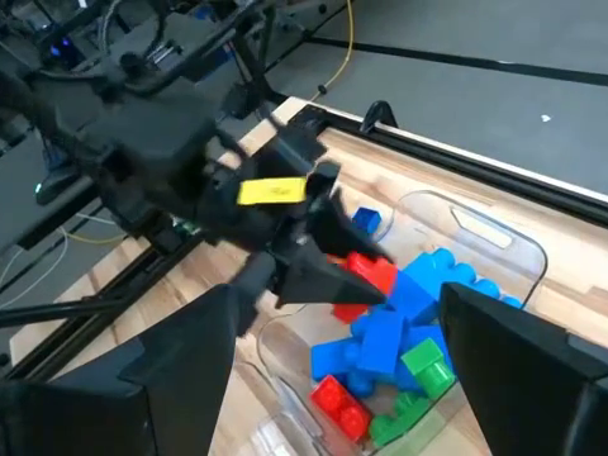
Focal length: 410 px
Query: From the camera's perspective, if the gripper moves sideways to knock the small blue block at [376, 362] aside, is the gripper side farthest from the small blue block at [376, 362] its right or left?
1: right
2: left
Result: 2
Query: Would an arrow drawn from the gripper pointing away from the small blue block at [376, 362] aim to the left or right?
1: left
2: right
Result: 1
